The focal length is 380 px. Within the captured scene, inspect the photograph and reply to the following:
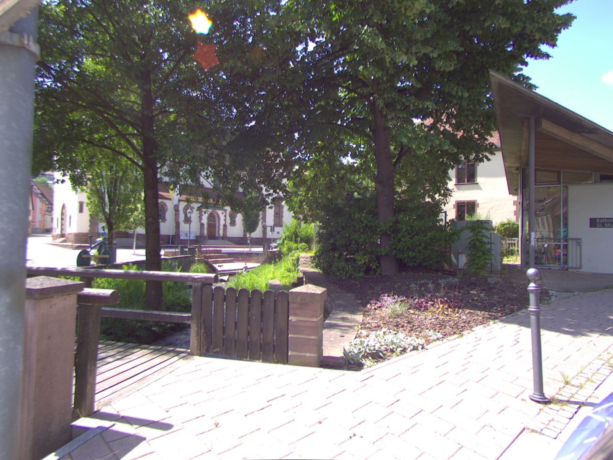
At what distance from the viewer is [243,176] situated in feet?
49.7

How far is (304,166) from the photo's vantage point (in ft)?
48.7

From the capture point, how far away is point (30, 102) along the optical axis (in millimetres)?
1378

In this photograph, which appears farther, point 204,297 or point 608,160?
point 204,297

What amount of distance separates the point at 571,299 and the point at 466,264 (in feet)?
10.5

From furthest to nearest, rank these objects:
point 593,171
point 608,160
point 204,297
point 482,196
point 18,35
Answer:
point 482,196 > point 204,297 > point 593,171 > point 608,160 > point 18,35

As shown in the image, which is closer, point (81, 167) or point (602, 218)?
point (602, 218)

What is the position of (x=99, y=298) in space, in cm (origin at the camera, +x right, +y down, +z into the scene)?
(-593, 187, 1070)

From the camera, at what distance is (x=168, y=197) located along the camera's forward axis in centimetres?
5453

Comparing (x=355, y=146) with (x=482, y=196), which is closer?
(x=355, y=146)

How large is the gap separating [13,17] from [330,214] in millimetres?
12746

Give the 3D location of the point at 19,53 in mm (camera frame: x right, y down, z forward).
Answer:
(-1046, -620, 1346)

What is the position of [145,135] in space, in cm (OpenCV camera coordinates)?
(-484, -273, 1125)

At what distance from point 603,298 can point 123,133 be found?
1420cm

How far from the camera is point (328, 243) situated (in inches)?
506

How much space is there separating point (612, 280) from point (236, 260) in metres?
35.4

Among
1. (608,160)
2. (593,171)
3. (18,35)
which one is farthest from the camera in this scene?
(593,171)

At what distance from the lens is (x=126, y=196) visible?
22.3m

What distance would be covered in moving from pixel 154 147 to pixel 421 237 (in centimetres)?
859

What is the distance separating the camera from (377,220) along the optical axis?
11.2 m

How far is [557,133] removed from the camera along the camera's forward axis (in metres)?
9.83

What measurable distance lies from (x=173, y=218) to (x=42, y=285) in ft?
140

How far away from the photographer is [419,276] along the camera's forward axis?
1021cm
